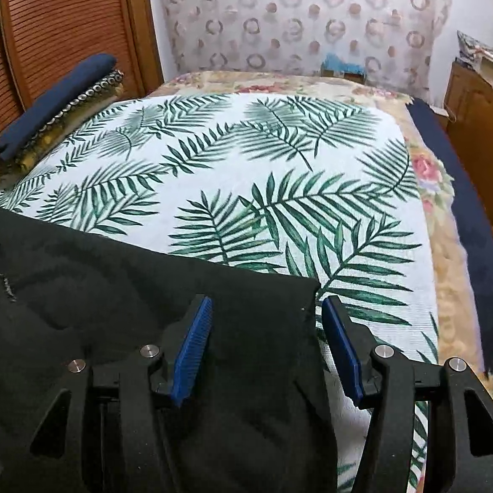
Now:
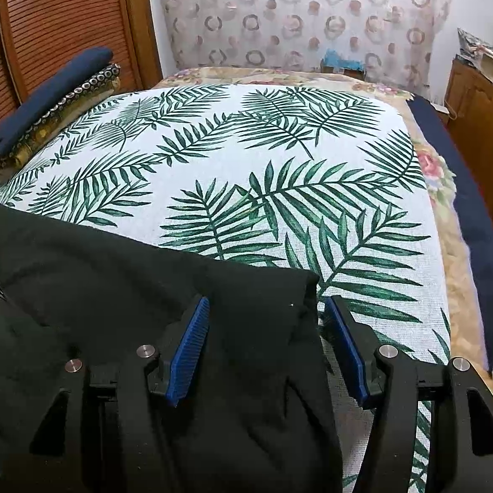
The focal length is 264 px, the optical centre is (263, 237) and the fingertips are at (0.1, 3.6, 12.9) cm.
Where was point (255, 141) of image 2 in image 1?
[257, 152]
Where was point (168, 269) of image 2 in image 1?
[174, 274]
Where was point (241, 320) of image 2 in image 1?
[247, 322]
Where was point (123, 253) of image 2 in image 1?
[132, 260]
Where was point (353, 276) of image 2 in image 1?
[348, 283]
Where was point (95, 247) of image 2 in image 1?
[104, 254]
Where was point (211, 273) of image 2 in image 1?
[215, 277]
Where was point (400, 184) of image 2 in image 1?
[394, 194]
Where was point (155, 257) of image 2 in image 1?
[163, 263]
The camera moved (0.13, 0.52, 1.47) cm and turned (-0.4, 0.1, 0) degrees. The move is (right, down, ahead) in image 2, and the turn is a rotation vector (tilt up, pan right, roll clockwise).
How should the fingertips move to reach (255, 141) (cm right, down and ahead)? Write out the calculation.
Match in image 1: (257, 152)
Lens distortion: small
Corrected for the turn = (257, 152) rotated by (0.4, -0.1, 0) degrees = (257, 150)
Disparity in y = 150 − 141 = 9 px, too small to triangulate
Depth by eye ≈ 26.2 cm
Right of the camera ≈ -0.9 cm
Down from the camera ≈ -10.1 cm
From the fingertips = (right, down, depth) − fingertips = (-0.9, -10.1, 26.2) − (0.1, 3.6, 12.9) = (-1.0, -13.7, 13.3) cm
Between the fingers? no
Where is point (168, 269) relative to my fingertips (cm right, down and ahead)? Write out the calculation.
Match in image 1: (174, 274)
Lens distortion: too large to triangulate
Depth by eye ≈ 14.2 cm
Right of the camera ≈ -5.4 cm
Down from the camera ≈ 1.8 cm
From the fingertips = (right, down, depth) − fingertips = (-5.4, 1.8, 14.2) − (0.1, 3.6, 12.9) = (-5.5, -1.8, 1.3) cm
Between the fingers? no
